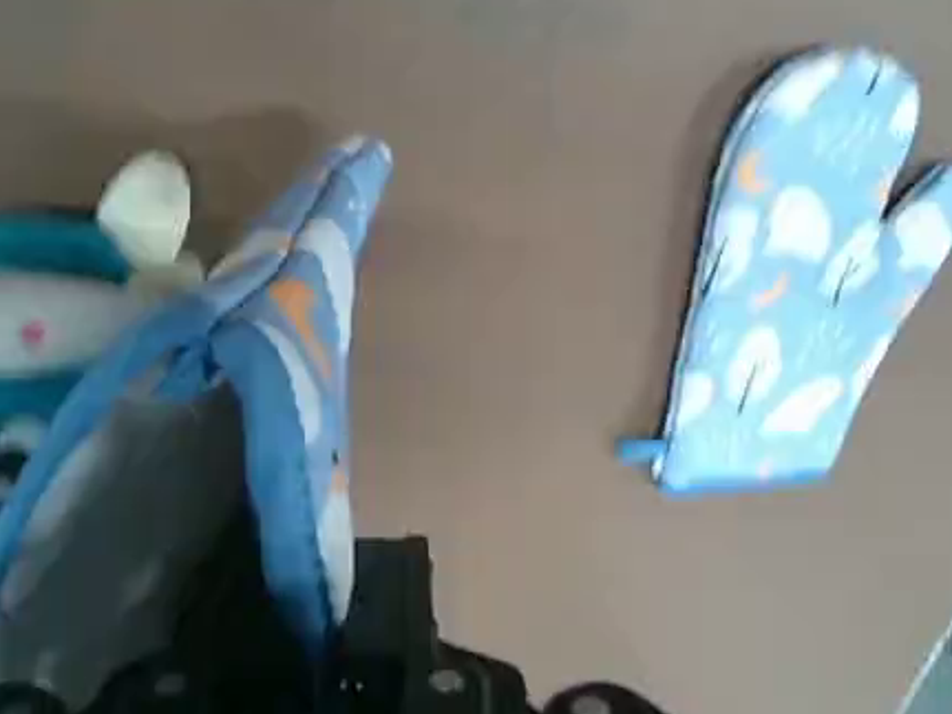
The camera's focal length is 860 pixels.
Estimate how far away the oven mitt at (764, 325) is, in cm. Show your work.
True size: about 26.0 cm
Edge pixels: (672, 491), (907, 71)
Size in pixels = sqrt((907 - 672)^2 + (491 - 71)^2) = 481 px
Distance = focal length * true size / size in pixels = 860 * 26.0 / 481 = 46.5 cm
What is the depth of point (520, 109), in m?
0.397
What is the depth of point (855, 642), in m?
0.668
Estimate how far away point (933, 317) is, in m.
0.527
